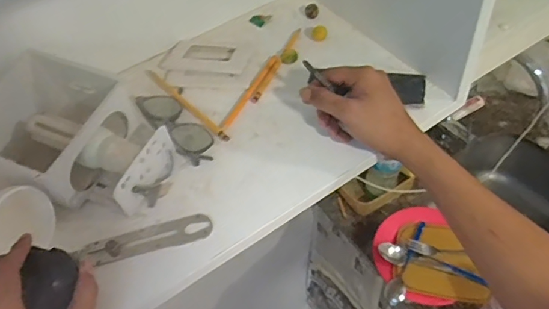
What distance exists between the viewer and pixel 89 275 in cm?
44.7

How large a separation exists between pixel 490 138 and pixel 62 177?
1215 mm

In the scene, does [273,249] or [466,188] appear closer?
[466,188]

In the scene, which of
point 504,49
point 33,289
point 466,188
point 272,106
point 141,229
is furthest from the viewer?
point 504,49

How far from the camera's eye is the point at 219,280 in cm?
189.0

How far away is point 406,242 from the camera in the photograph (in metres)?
1.04

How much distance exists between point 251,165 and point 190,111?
122 mm

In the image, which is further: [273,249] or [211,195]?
[273,249]

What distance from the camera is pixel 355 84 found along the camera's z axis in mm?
518

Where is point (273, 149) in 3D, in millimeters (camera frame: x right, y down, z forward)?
(-1, -7, 548)

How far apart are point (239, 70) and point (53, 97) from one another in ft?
0.77

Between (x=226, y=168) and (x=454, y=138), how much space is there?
2.939 feet

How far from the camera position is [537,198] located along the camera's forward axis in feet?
4.57

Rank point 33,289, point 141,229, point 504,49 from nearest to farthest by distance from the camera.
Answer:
1. point 33,289
2. point 141,229
3. point 504,49

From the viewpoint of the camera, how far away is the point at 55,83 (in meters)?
0.59

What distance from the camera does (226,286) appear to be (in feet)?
6.22

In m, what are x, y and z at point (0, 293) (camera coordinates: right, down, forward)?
(-0.226, 0.114, 0.402)

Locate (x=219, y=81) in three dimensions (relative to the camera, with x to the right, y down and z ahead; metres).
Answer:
(-0.074, -0.098, 0.634)

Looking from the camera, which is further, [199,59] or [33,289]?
[199,59]

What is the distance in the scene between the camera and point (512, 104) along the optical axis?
4.379 feet

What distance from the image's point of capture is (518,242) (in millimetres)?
426

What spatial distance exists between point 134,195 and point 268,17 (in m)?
0.36

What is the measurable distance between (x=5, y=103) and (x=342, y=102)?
398 mm
